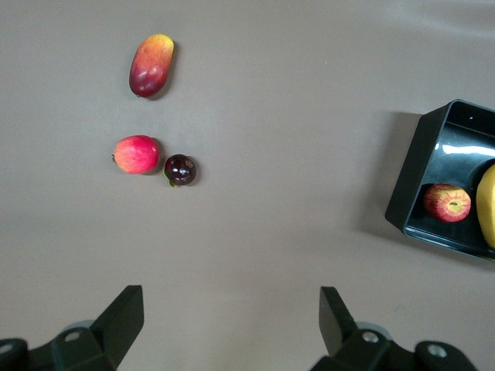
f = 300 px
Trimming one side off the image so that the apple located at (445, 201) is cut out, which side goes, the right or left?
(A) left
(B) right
(B) right
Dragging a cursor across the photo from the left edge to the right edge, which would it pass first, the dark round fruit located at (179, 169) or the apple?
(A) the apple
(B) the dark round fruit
(B) the dark round fruit
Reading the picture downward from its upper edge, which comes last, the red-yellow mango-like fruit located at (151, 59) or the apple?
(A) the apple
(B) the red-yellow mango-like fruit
(A) the apple
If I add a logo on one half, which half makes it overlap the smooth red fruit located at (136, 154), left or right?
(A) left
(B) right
(A) left
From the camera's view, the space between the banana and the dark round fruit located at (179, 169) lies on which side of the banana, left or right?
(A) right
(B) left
(B) left
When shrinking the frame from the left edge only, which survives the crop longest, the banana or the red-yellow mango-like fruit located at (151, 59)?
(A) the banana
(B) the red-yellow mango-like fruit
(A) the banana
